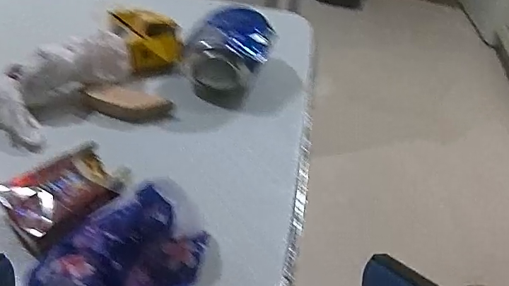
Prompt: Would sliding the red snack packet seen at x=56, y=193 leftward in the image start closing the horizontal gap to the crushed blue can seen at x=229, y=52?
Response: no

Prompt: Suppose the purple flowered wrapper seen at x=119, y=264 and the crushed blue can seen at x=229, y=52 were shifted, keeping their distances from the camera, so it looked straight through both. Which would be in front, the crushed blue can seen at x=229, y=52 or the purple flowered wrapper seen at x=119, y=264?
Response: the purple flowered wrapper

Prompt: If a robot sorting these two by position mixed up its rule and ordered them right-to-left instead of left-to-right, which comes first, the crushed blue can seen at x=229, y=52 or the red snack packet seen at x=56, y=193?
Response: the crushed blue can

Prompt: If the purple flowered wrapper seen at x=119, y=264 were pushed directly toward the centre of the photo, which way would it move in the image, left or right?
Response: right

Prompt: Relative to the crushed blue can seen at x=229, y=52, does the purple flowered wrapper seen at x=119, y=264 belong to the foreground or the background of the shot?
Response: the foreground

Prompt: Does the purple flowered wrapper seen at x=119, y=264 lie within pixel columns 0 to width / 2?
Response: yes

